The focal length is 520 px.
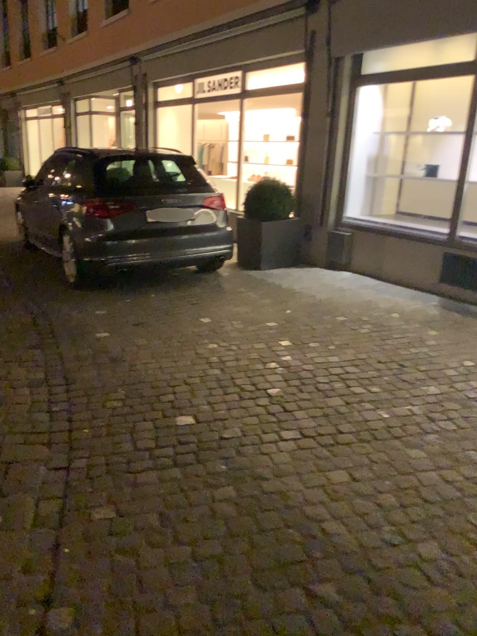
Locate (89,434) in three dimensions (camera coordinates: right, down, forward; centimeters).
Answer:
(-74, 62, 262)

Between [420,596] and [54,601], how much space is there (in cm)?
116

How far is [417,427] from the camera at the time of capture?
2.69m

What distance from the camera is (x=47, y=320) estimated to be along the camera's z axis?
4301mm

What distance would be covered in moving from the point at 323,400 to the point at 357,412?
22 cm

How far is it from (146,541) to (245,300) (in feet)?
10.4

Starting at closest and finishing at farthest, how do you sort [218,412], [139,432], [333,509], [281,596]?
[281,596] → [333,509] → [139,432] → [218,412]

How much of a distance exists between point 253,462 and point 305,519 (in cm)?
43

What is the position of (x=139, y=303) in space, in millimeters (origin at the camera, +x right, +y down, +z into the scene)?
(-906, -73, 4824)

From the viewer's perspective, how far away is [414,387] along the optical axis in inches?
124

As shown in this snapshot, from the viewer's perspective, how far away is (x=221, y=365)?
3480 mm

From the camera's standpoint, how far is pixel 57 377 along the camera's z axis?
3.26m

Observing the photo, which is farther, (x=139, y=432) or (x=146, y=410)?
(x=146, y=410)

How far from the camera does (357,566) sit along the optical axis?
1792 millimetres

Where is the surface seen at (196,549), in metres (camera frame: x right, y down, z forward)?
(-0.15, 0.85, 1.86)

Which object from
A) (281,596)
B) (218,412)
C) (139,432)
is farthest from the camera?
(218,412)

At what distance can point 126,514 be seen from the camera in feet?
6.70

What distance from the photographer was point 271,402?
2961 millimetres

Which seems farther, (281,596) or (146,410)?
(146,410)

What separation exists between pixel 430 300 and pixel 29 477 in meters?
3.86

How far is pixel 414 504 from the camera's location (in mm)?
2111

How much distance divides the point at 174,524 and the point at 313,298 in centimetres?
327
